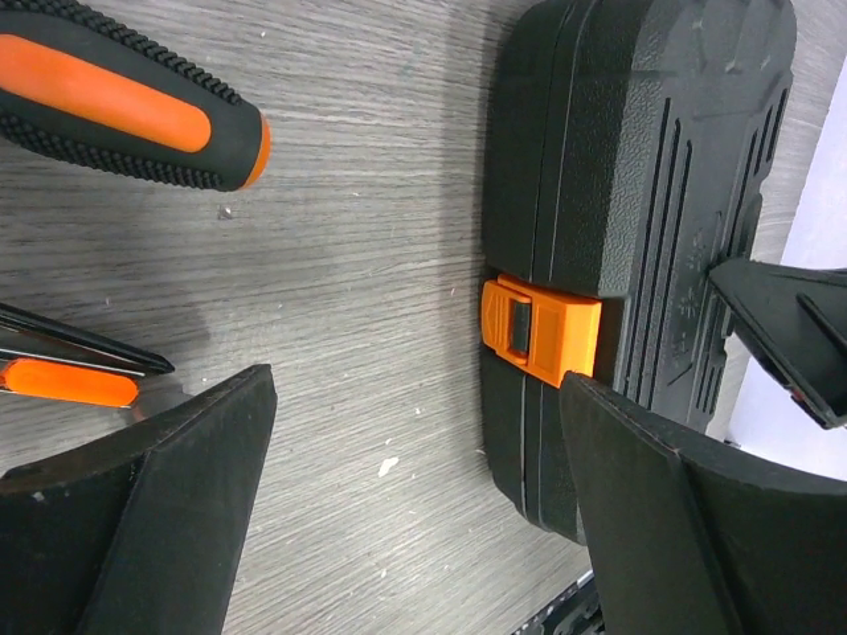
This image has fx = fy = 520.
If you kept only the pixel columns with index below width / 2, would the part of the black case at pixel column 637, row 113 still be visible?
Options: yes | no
no
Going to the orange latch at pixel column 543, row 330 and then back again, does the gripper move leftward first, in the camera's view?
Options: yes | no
no
